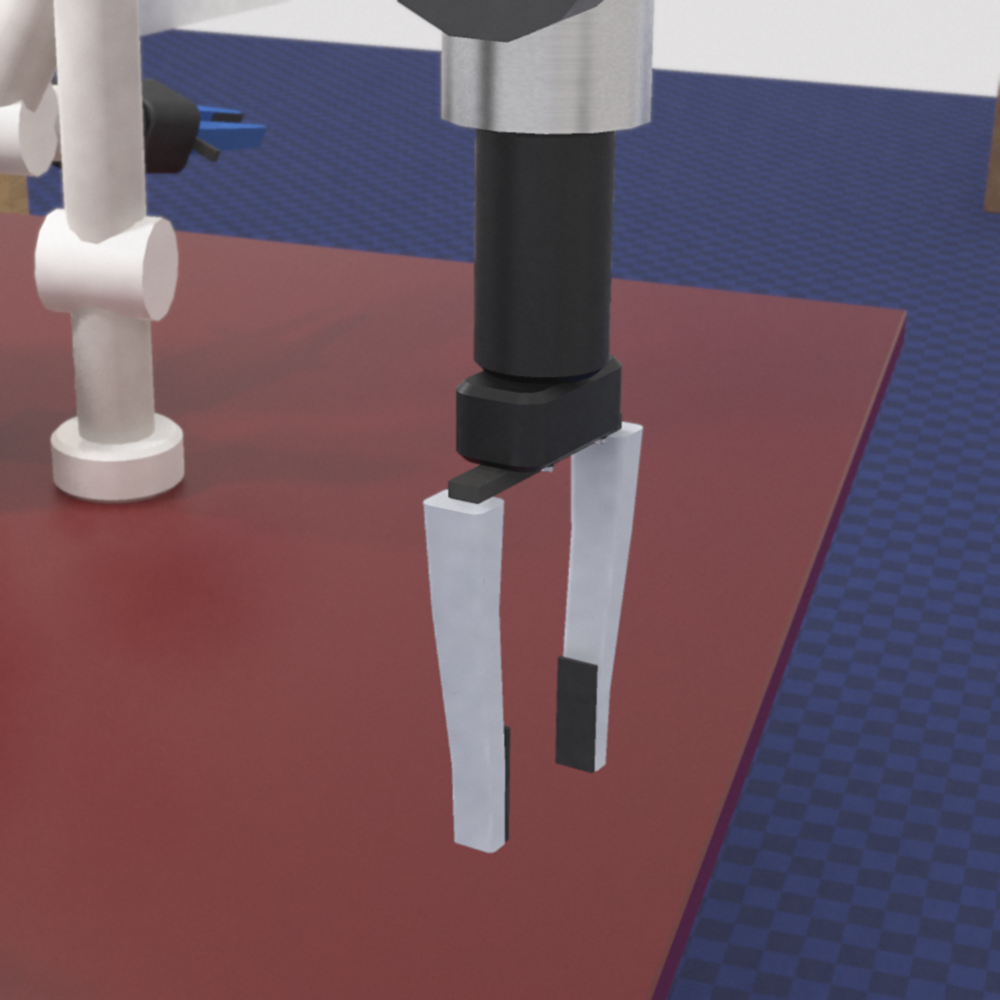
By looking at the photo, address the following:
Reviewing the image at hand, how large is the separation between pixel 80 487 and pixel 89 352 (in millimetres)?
88

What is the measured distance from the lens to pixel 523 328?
630 millimetres

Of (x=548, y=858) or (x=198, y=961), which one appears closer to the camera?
(x=198, y=961)

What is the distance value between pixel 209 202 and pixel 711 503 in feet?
10.145

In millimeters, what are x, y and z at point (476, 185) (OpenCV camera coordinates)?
(-7, -95, 632)

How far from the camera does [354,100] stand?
204.62 inches

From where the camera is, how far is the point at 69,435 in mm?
1360

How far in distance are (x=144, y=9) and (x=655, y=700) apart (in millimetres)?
5082

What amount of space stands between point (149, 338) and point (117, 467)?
0.085 meters

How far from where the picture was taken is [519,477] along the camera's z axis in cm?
64.4

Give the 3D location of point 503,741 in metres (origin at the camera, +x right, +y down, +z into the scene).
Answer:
(0.001, 0.076, 0.662)

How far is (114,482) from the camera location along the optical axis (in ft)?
4.392

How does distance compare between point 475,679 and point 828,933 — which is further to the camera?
point 828,933

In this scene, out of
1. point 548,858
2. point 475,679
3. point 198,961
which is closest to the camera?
point 475,679

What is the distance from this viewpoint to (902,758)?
90.66 inches

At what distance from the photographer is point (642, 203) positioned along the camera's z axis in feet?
14.365

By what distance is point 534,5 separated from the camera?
1.884 ft

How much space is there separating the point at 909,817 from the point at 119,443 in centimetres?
114.1

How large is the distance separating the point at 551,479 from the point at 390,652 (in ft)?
0.888

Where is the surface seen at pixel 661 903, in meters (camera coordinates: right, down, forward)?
(0.073, 0.183, 0.950)

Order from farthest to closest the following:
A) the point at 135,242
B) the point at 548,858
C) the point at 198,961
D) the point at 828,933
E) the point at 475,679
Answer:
the point at 828,933, the point at 135,242, the point at 548,858, the point at 198,961, the point at 475,679

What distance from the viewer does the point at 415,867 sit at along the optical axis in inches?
38.27

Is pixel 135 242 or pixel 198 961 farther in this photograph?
pixel 135 242
